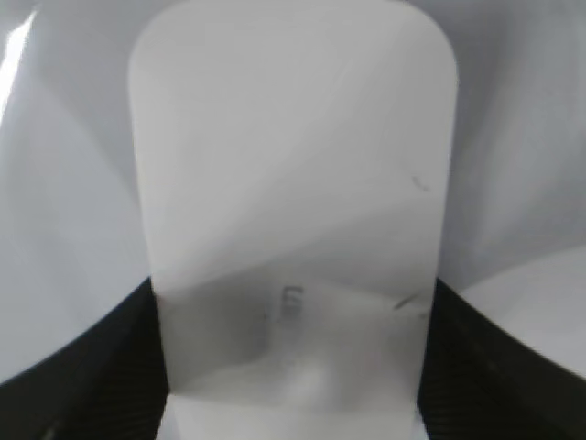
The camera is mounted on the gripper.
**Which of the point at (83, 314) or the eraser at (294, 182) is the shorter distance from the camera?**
eraser at (294, 182)

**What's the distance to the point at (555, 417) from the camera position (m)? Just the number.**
0.062

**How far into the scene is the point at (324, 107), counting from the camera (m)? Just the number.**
0.082

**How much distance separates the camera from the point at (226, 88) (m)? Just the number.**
0.082

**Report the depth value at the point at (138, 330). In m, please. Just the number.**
0.090

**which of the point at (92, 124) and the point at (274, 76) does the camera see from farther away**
point at (92, 124)

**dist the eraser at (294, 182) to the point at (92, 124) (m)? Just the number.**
0.066

